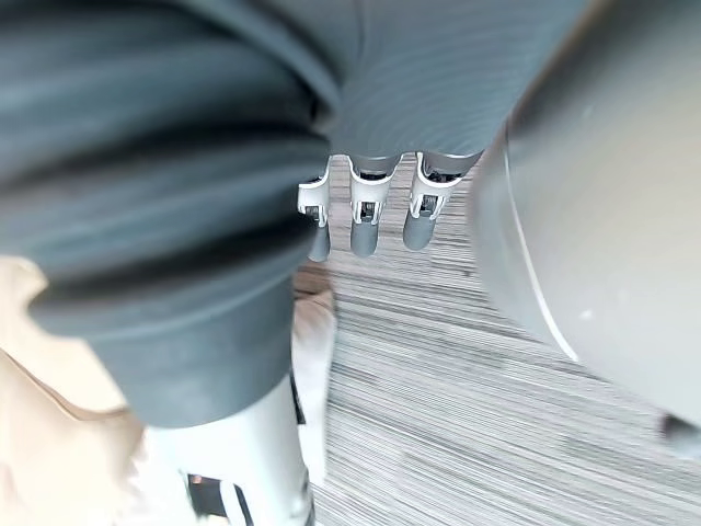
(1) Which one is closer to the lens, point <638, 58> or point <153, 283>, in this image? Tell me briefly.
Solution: Closer: point <153, 283>
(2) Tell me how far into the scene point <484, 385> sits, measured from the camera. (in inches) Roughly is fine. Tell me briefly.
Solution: Roughly 22 inches from the viewpoint.
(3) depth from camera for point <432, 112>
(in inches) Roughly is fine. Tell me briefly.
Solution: 3 inches or so.
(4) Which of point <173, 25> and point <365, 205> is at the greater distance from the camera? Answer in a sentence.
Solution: Point <365, 205> is more distant.
